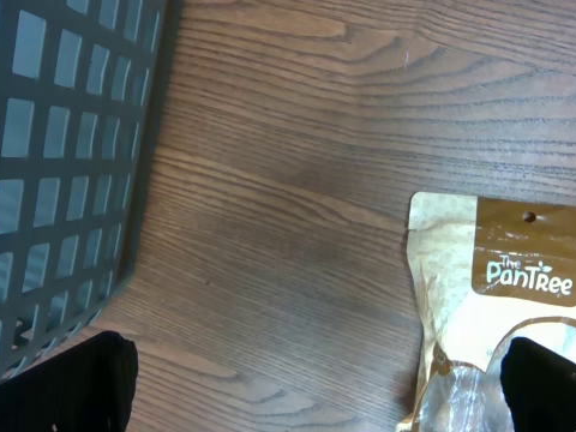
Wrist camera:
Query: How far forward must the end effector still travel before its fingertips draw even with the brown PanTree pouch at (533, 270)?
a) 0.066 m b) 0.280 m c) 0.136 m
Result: c
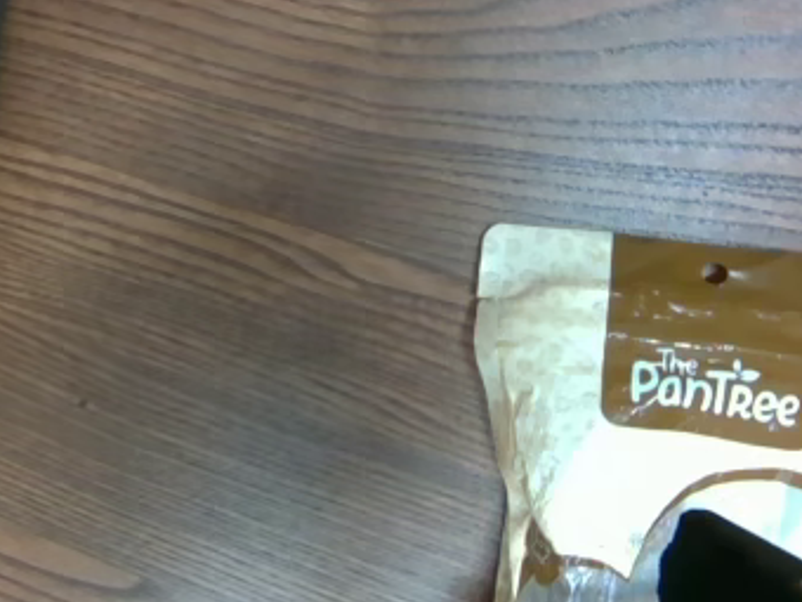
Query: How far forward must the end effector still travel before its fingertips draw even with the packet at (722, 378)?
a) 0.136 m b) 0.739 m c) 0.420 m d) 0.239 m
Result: a
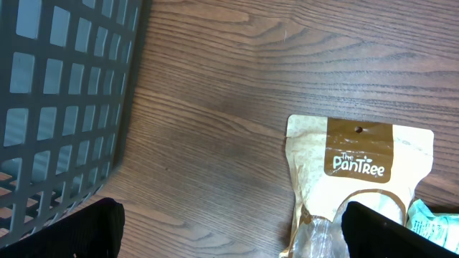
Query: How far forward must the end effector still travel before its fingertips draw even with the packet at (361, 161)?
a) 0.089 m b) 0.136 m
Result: b
